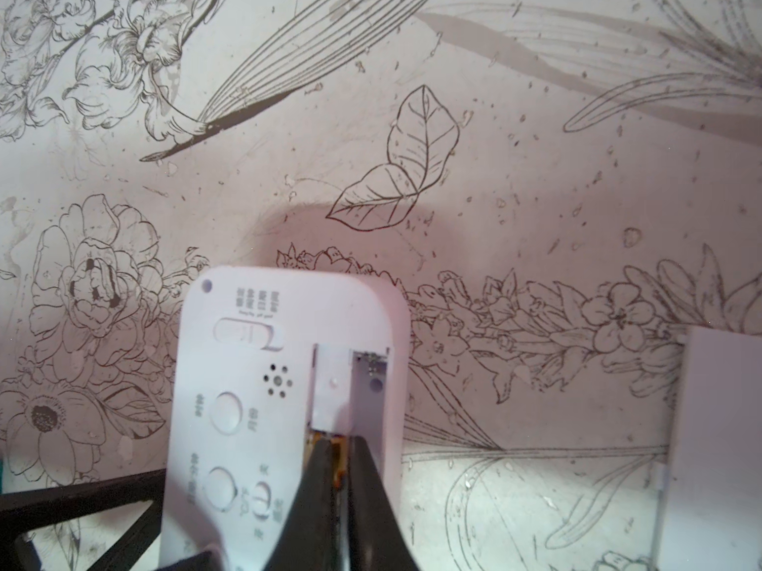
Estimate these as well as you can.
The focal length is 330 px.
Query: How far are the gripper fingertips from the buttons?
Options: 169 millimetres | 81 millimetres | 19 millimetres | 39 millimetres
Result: 39 millimetres
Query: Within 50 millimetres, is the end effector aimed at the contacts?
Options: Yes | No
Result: Yes
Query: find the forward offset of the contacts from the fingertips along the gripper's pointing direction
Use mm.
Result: 17 millimetres.
